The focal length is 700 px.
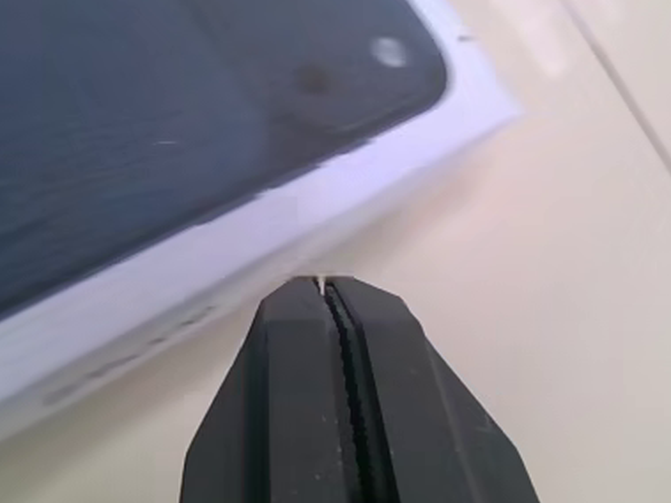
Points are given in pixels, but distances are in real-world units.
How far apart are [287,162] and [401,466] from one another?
0.236 feet

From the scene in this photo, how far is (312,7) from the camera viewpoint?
0.14 m

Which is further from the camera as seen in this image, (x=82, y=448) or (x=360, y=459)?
(x=82, y=448)

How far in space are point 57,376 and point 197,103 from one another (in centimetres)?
5.0

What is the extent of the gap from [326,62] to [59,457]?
8.7cm

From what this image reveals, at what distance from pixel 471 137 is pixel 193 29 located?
0.07m

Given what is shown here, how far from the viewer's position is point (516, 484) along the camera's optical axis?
0.07 metres

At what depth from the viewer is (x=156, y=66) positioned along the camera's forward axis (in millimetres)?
115

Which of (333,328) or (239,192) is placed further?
(239,192)

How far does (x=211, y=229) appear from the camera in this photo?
0.368 feet

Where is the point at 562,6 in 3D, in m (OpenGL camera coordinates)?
(0.077, 0.084, -0.248)

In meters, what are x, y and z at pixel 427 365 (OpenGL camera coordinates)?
(0.010, -0.012, -0.075)

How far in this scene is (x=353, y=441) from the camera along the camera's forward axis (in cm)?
6.7

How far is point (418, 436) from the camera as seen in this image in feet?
0.22

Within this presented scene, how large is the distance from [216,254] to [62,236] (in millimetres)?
24

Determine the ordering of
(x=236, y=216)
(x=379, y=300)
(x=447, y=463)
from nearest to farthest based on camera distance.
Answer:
(x=447, y=463)
(x=379, y=300)
(x=236, y=216)

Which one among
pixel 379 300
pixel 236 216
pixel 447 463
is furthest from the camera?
pixel 236 216

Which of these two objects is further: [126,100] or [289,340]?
[126,100]

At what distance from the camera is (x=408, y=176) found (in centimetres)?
14.1

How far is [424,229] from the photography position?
0.17 meters

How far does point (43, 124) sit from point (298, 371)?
0.06m

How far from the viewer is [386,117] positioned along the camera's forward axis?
0.461ft

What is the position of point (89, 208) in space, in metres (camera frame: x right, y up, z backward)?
(-0.037, 0.007, -0.103)
